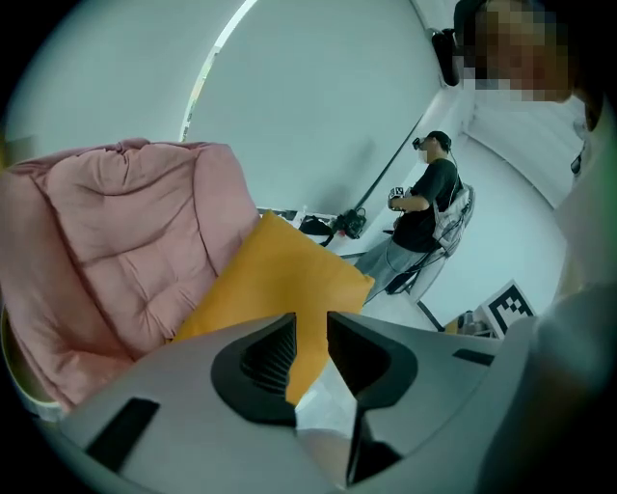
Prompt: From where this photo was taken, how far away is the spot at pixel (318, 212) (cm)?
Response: 139.7 centimeters

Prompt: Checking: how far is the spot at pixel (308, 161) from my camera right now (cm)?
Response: 91.3 centimeters

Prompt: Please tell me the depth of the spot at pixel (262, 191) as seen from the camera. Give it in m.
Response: 0.893 meters

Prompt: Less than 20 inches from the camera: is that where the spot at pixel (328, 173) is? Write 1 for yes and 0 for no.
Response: 0

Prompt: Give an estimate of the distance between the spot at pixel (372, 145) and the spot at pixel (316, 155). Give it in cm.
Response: 60.7 centimeters

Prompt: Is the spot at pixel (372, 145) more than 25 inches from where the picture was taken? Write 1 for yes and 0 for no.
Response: 1

